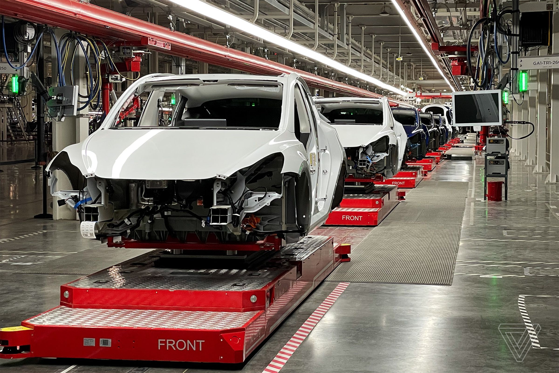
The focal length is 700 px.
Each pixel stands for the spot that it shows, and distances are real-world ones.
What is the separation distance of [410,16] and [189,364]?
28.3 feet

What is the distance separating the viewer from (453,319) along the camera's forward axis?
512 cm

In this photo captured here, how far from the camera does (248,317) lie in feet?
14.1

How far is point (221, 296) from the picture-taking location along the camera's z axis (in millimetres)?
4516

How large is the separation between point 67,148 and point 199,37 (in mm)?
19169

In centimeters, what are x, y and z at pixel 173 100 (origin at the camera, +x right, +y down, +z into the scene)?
(-191, -155, 1257)

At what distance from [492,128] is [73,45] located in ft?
25.4

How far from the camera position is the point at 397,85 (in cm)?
3512

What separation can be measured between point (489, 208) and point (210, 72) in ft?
67.1

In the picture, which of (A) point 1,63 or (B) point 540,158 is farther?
(B) point 540,158

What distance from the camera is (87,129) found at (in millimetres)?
10672

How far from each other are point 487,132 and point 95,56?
8.47 m

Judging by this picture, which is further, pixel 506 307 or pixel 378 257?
pixel 378 257

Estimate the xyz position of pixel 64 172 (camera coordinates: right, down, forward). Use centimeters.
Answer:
(-148, -10, 478)

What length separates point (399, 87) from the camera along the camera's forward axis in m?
34.5

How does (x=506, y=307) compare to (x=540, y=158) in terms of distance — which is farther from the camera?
(x=540, y=158)

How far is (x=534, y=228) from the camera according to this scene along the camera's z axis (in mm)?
9820

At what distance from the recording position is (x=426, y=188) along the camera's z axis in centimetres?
1575

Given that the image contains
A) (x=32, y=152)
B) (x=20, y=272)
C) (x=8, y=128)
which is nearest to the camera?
(x=20, y=272)

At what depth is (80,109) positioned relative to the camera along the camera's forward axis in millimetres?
9594

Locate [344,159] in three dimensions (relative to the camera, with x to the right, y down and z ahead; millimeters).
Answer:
(646, -271, 6980)

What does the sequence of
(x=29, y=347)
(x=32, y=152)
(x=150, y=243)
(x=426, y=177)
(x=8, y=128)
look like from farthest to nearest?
(x=8, y=128) > (x=32, y=152) > (x=426, y=177) > (x=150, y=243) > (x=29, y=347)

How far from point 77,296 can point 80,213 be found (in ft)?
1.84
